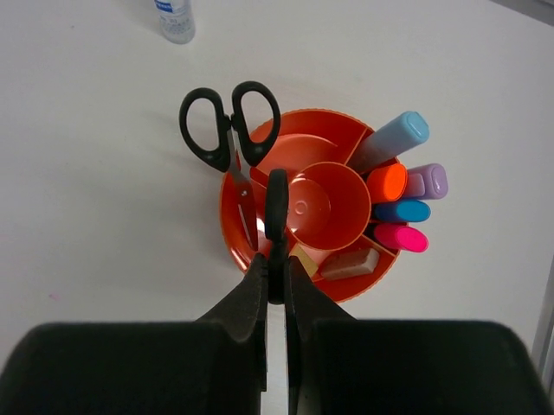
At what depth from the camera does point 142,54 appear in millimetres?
327

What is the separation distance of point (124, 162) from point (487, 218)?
0.390 m

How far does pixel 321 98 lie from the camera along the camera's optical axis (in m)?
0.353

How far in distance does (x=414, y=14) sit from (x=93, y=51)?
0.334 meters

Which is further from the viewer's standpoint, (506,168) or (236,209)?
(506,168)

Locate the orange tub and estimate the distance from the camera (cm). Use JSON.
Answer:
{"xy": [235, 232], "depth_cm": 26.4}

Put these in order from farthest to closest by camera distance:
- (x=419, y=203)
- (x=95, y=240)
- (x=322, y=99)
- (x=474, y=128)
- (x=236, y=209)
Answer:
1. (x=474, y=128)
2. (x=322, y=99)
3. (x=95, y=240)
4. (x=236, y=209)
5. (x=419, y=203)

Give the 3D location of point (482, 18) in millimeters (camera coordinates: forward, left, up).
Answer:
(382, -228, 217)

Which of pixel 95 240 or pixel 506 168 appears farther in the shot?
pixel 506 168

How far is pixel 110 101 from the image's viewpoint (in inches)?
12.69

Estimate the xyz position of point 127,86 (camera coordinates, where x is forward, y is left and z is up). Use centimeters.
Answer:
(32.5, 14.8, 11.8)

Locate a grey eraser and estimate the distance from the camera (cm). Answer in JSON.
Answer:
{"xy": [351, 264], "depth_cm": 28.2}

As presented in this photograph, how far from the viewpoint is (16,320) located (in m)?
0.307

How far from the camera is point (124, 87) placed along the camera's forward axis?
0.324 m

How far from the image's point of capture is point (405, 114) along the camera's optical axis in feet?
0.707

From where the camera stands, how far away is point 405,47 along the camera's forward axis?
0.368 metres

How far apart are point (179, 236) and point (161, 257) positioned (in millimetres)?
26

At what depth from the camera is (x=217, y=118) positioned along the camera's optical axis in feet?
0.698

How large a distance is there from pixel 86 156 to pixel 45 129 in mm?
44
